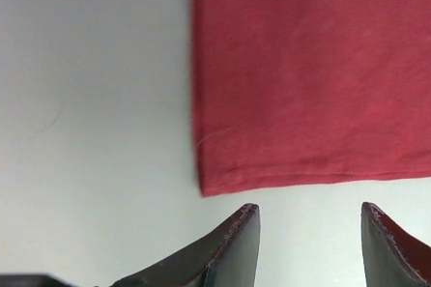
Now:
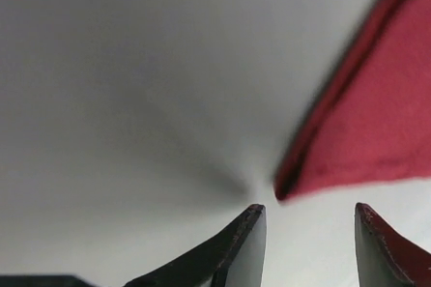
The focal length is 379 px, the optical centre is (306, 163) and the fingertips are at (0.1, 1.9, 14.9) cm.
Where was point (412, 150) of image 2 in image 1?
[337, 148]
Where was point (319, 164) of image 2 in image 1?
[227, 164]
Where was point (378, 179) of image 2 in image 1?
[312, 179]
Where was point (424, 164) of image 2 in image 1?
[363, 162]
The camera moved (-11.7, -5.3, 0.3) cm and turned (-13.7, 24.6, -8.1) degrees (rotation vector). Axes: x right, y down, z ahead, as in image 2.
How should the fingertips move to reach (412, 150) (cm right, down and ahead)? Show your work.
In image 1: (337, 148)
Lens distortion: small
With the camera's turn undone = (337, 148) rotated by (13.7, -24.6, 8.1) degrees = (175, 42)
Parallax in x = 175 - 412 = -237 px
Pixels from centre = 175 - 306 = -131 px
Depth = (focal length · move right - pixels from centre · move ahead) / parallax = (379 · (-11.7) - (-131) · 0.3) / (-237) = (-4434.3 - (-39.3)) / (-237) = -4395 / (-237) = 18.5 cm
Right of the camera = (x - centre x) · depth / focal length = (412 - 306) · 18.5 / 379 = 5.2 cm
Down from the camera = (y - centre y) · depth / focal length = (150 - 163) · 18.5 / 379 = -0.6 cm
From the fingertips = (right, down, depth) - fingertips = (5.2, -0.6, 18.5) - (0.1, 1.9, 14.9) = (5.1, -2.5, 3.6) cm
Would closing now pinch that exact spot? no
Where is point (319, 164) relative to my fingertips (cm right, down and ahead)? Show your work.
In image 1: (227, 164)
Lens distortion: small
With the camera's turn undone = (227, 164) rotated by (13.7, -24.6, 8.1) degrees = (28, 32)
Parallax in x = 28 - 319 = -291 px
Pixels from centre = 28 - 306 = -278 px
Depth = (focal length · move right - pixels from centre · move ahead) / parallax = (379 · (-11.7) - (-278) · 0.3) / (-291) = (-4434.3 - (-83.4)) / (-291) = -4350.9 / (-291) = 15.0 cm
Right of the camera = (x - centre x) · depth / focal length = (319 - 306) · 15.0 / 379 = 0.5 cm
Down from the camera = (y - centre y) · depth / focal length = (164 - 163) · 15.0 / 379 = 0.0 cm
From the fingertips = (right, down, depth) - fingertips = (0.5, 0.0, 15.0) - (0.1, 1.9, 14.9) = (0.4, -1.9, 0.1) cm
Would closing now pinch that exact spot? maybe
